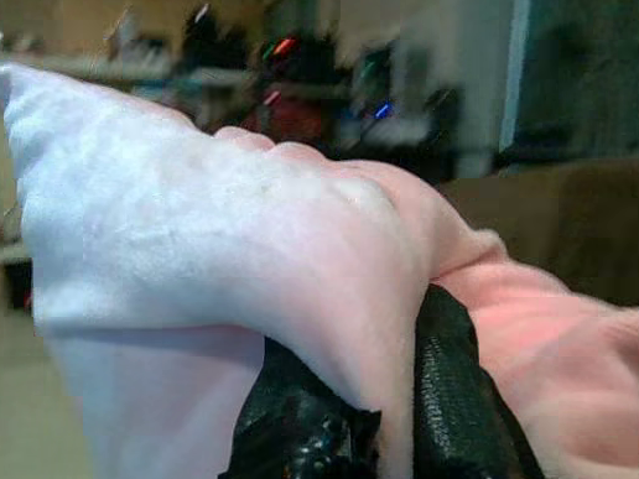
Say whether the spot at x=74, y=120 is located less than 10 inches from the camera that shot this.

Yes.

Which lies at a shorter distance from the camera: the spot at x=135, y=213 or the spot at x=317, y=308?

The spot at x=317, y=308.

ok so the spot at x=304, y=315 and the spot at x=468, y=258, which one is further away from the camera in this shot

The spot at x=468, y=258.

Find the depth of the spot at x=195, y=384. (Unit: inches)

About 4.1 inches.

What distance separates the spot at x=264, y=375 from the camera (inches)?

About 2.5 inches.

